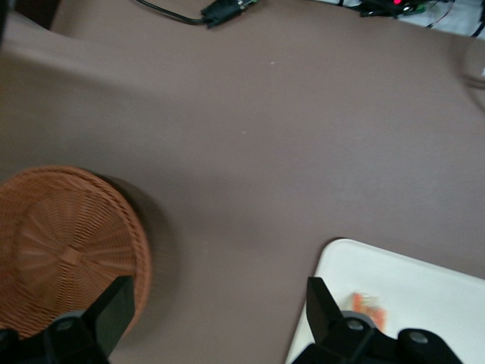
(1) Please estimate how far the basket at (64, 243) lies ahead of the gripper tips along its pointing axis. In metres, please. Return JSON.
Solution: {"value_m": 0.303}
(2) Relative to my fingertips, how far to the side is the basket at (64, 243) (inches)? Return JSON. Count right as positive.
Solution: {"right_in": -11.0}
